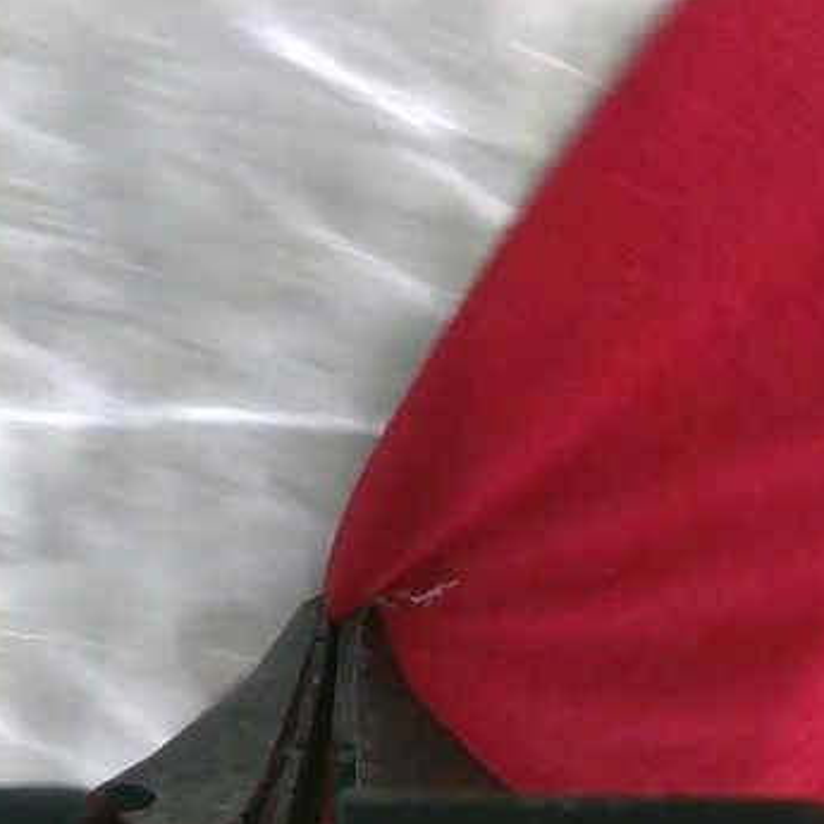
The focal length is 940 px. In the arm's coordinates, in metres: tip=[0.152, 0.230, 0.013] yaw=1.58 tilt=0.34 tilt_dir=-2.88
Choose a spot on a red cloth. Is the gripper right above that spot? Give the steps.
Red cloth: at (739, 493)
Going straight down, the gripper lands at: (339, 619)
Error right in the picture ≈ 0.056 m
Error up in the picture ≈ 0.028 m
Picture right, in the arm's axes = (cos(yaw), sin(yaw)) = (cos(1.58), sin(1.58)) = (-0.009, 1.000)
Picture up, in the arm's axes = (-sin(yaw), cos(yaw)) = (-1.000, -0.009)
Move = error right × picture right + error up × picture up = 0.056 × (-0.009, 1.000) + 0.028 × (-1.000, -0.009) = (-0.029, 0.056) m
Target = tip + move = (0.152, 0.230) + (-0.029, 0.056) = (0.123, 0.286) m
Distance to move = √((-0.029)² + 0.056²) = 0.063 m
Lined up (within 0.02 m)? 0.063 ≥ 0.02, so no
